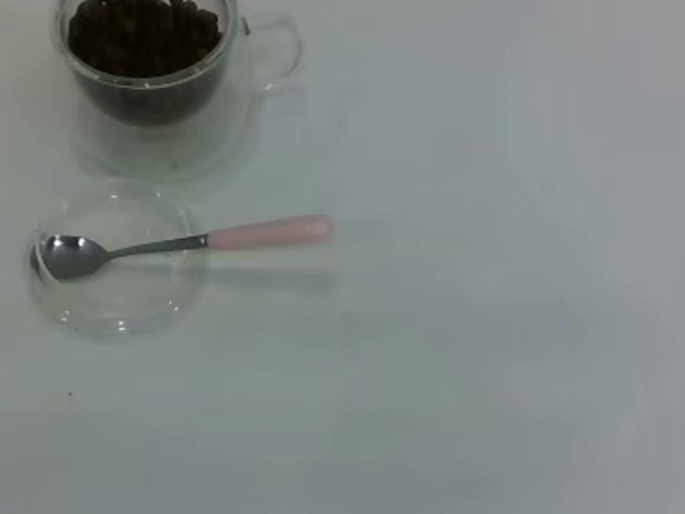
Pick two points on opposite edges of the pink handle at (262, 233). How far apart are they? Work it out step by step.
True size ≈ 6.0 cm
Endpoints: (209, 240), (331, 226)
Size in the image = √((331 − 209)² + (240 − 226)²) = 123 px
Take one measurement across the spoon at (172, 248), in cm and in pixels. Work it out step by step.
True size ≈ 14.0 cm
Endpoints: (40, 259), (328, 237)
Size in the image = √((328 − 40)² + (259 − 237)²) = 289 px
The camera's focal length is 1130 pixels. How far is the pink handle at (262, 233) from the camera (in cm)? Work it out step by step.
Depth = focal length × true size / size in the image = 1130 × 6.0 / 123 = 55.1 cm
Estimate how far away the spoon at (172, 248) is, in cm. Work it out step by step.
Depth = focal length × true size / size in the image = 1130 × 14.0 / 289 = 54.7 cm
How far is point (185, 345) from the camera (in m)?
0.530
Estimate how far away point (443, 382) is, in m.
0.519
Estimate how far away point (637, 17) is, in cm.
62.8
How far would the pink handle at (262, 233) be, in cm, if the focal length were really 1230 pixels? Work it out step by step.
Depth = focal length × true size / size in the image = 1230 × 6.0 / 123 = 60.0 cm
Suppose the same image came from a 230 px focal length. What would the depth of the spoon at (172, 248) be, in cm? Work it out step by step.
Depth = focal length × true size / size in the image = 230 × 14.0 / 289 = 11.1 cm
